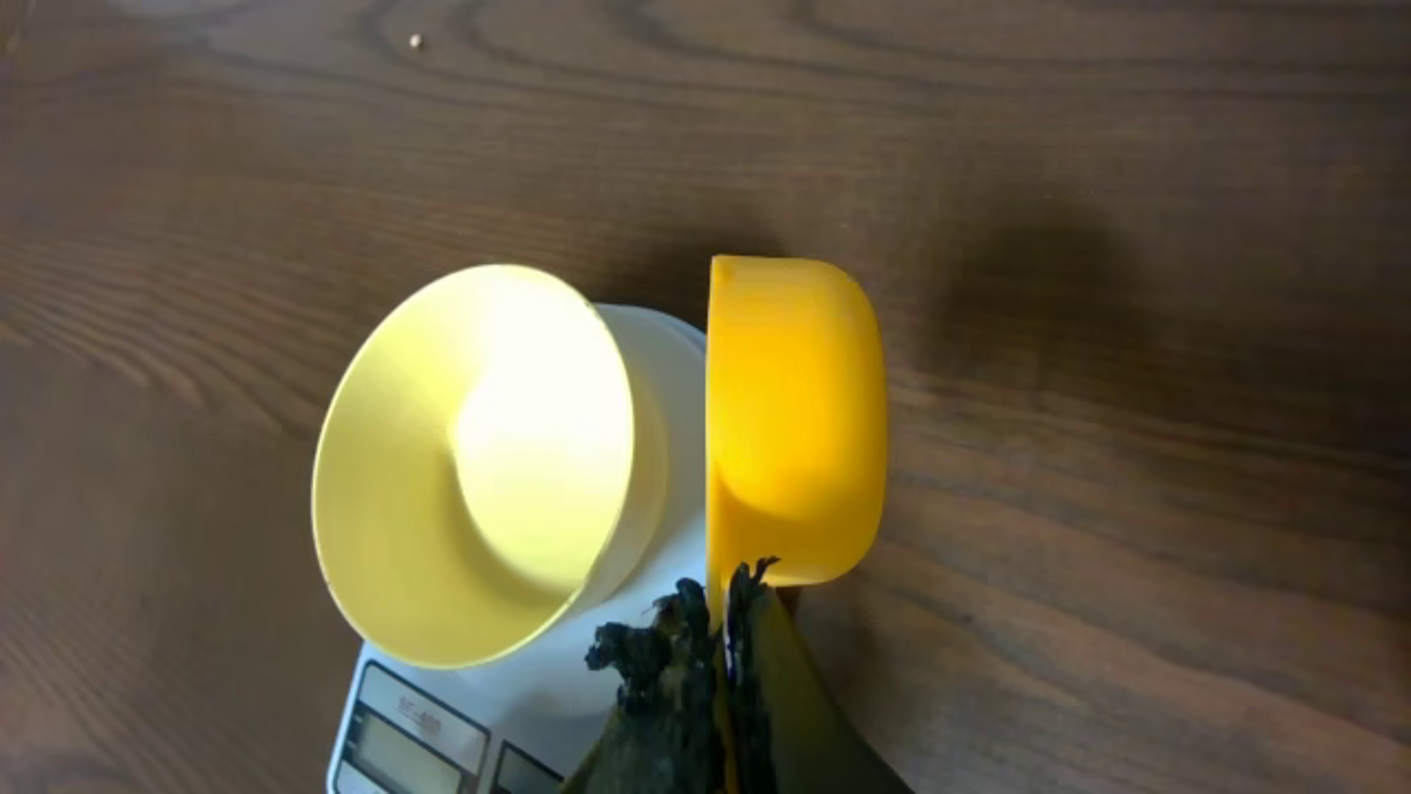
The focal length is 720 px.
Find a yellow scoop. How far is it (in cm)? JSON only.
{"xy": [796, 376], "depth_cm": 12.4}
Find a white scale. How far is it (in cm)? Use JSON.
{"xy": [488, 728], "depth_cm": 25.2}
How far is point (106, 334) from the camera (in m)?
0.468
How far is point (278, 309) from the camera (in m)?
0.399
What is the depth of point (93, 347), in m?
0.470
